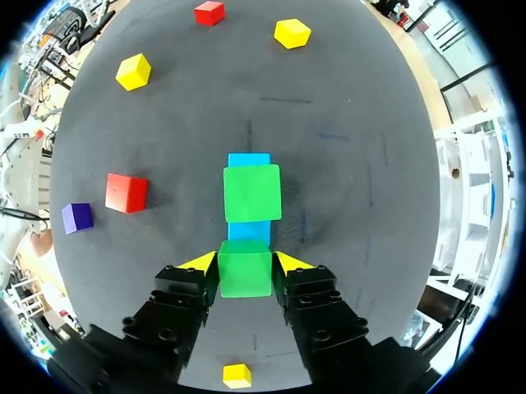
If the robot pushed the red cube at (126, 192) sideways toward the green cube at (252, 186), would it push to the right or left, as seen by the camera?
right

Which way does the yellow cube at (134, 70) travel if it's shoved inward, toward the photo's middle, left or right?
right

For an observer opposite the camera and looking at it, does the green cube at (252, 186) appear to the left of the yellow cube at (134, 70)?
yes

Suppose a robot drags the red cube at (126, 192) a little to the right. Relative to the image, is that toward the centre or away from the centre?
toward the centre

